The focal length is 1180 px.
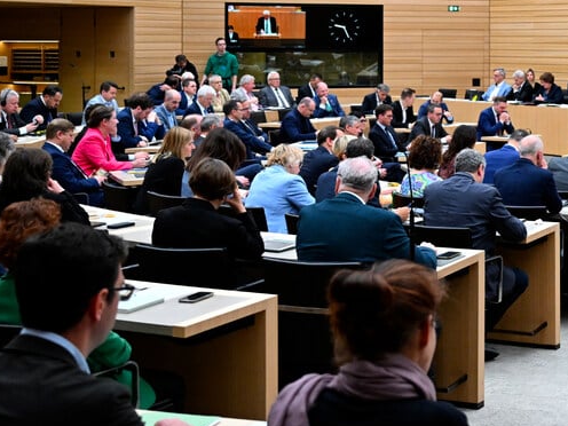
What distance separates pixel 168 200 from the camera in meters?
8.13

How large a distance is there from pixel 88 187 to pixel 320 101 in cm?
869

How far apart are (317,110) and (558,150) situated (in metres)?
3.62

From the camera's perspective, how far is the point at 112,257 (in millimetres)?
2648

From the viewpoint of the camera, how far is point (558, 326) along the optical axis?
295 inches

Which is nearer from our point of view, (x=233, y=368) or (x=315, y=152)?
(x=233, y=368)

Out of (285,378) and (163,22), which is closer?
(285,378)

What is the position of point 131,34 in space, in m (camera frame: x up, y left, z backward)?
(2.86, 2.45, -19.27)

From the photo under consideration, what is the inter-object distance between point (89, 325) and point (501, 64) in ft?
64.1

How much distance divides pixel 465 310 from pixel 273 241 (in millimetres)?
1124

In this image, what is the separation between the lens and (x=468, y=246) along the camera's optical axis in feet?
21.5

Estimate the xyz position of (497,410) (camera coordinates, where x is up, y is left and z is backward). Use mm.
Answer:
(-1049, -1131, -6152)

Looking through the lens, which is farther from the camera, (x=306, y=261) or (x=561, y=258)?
(x=561, y=258)

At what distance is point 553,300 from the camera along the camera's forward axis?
7480 mm

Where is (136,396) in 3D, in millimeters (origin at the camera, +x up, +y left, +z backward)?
(-601, 479, -3885)

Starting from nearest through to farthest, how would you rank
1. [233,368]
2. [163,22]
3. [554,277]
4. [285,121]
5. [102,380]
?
[102,380], [233,368], [554,277], [285,121], [163,22]

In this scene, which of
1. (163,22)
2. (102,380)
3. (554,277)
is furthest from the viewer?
(163,22)

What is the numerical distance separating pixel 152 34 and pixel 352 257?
1461cm

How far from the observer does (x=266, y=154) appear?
13821mm

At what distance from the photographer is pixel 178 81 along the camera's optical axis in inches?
674

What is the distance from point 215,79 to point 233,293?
41.9ft

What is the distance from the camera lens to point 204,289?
5.16 m

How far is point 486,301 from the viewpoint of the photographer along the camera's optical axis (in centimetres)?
682
